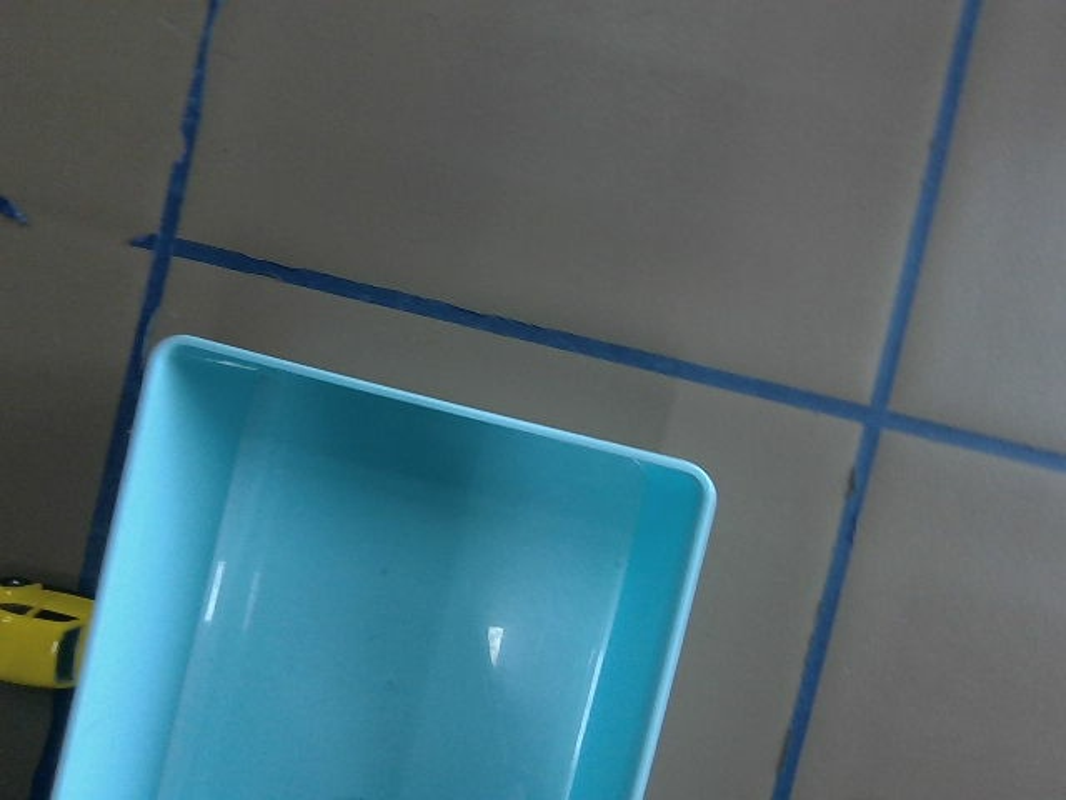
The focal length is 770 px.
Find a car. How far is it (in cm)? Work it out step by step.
Pixel: (42, 620)
Endpoints: (28, 685), (47, 589)
Apparent size = √((47 − 28)² + (685 − 589)²) = 98 px
Physical size ≈ 5.0 cm
Distance from the camera = focal length × physical size / apparent size = 770 × 5.0 / 98 = 39.3 cm
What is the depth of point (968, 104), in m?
0.437
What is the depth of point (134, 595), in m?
0.353
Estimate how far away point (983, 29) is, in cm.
43.6
